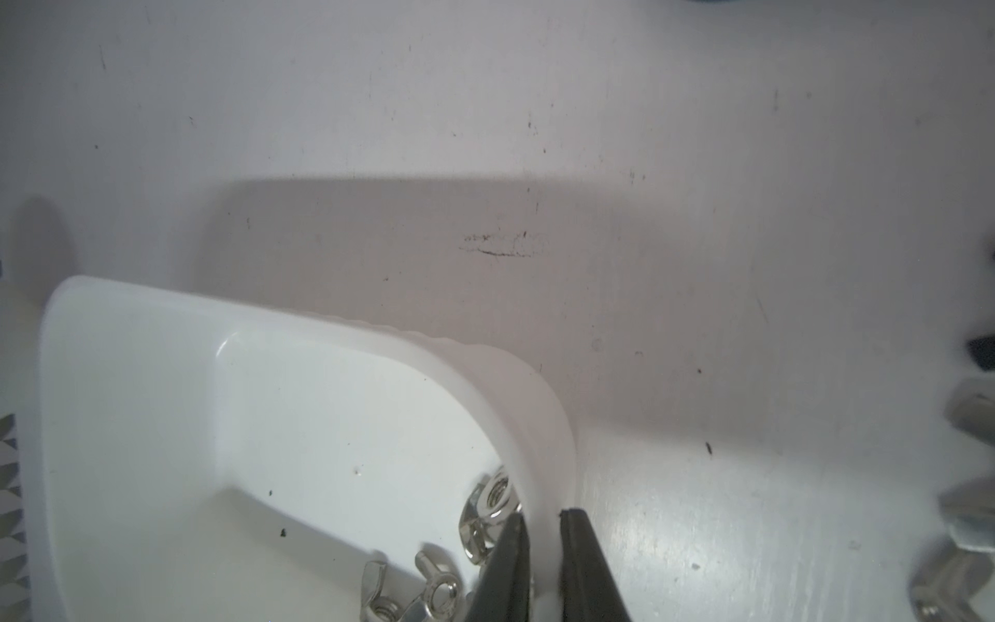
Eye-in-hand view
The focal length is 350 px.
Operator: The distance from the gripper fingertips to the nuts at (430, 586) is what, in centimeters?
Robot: About 9.6 cm.
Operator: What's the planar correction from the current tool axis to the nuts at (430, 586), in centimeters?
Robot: 4.0 cm to the left, 8.3 cm down.
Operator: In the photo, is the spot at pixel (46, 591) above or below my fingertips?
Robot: Below.
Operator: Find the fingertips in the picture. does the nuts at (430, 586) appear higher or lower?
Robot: Lower.
